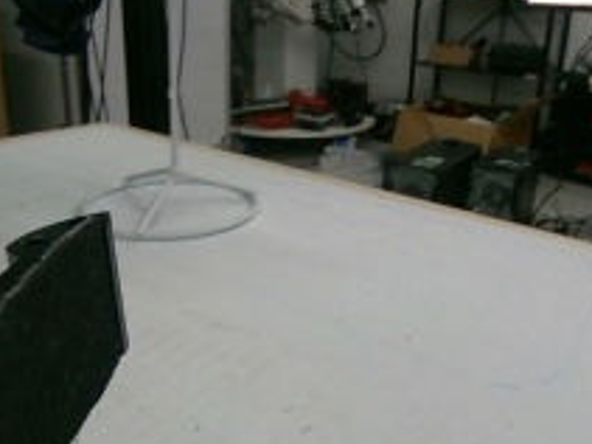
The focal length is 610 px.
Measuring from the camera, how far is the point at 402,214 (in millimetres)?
491

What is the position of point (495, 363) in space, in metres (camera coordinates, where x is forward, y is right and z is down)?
(0.297, 0.099, 0.070)

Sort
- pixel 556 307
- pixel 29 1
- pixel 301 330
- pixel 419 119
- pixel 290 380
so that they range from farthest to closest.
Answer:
pixel 419 119 → pixel 29 1 → pixel 556 307 → pixel 301 330 → pixel 290 380

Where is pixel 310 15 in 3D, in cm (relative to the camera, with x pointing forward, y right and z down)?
(296.6, 7.6, -100.9)

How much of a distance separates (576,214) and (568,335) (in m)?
2.248

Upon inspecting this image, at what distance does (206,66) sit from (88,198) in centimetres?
214.1

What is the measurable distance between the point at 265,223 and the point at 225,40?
2245 millimetres

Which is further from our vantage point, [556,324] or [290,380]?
[556,324]

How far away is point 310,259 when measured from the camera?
0.408 meters

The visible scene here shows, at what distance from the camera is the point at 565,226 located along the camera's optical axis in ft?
6.987

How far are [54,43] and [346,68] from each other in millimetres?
3495

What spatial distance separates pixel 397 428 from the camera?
25.4 centimetres

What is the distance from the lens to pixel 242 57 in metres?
3.212

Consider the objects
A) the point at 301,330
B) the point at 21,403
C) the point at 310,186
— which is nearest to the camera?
the point at 21,403

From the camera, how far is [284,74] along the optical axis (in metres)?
3.258

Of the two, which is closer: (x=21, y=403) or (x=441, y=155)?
(x=21, y=403)

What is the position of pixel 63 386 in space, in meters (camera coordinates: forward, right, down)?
(0.075, -0.027, 0.019)

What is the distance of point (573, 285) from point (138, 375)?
266 mm

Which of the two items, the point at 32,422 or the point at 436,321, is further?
the point at 436,321

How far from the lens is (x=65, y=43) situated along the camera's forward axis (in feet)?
1.320

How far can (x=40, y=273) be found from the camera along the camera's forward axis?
0.234 feet

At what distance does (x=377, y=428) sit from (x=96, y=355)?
7.60 inches

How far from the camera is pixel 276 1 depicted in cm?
288.3
